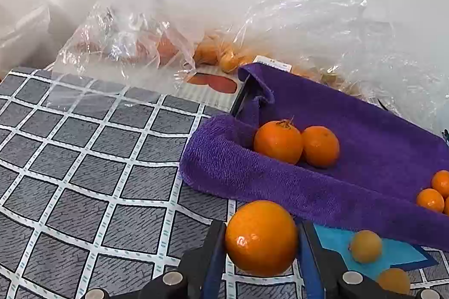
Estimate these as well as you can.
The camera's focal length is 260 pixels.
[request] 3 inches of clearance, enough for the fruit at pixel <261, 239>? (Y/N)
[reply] Y
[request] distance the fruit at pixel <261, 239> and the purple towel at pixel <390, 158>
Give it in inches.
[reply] roughly 10.7 inches
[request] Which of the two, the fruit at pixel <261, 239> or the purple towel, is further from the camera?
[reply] the purple towel
